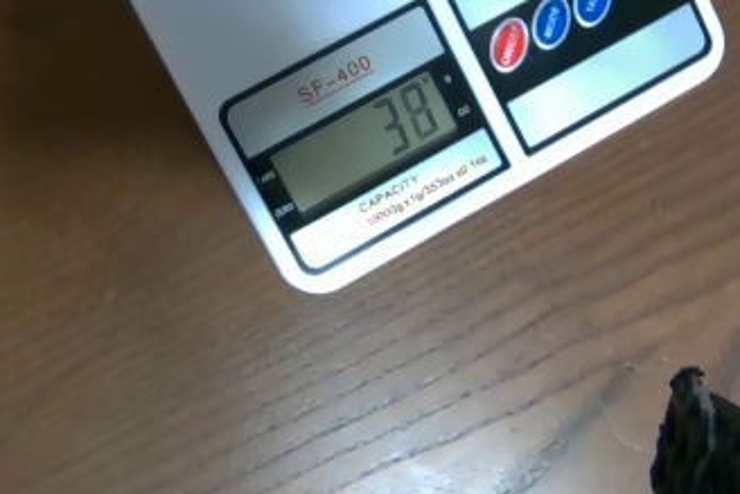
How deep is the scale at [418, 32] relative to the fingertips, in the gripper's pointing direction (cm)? 13.9
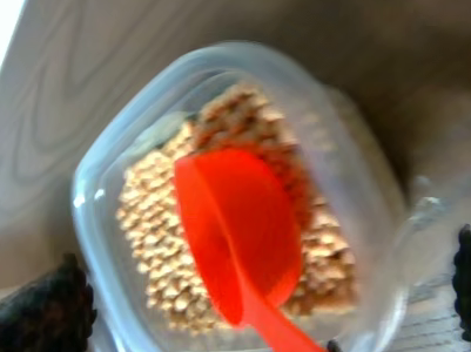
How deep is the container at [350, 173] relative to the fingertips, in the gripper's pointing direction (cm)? 1.9
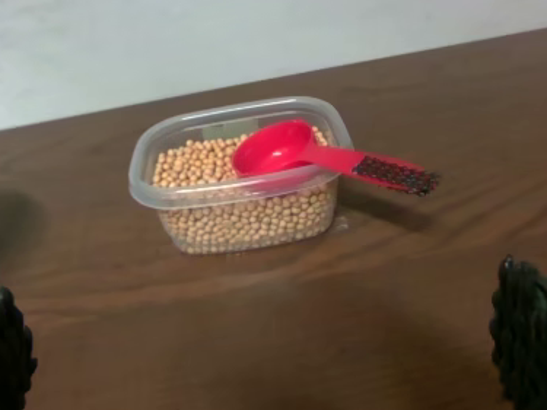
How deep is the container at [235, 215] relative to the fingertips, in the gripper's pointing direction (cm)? 20.4
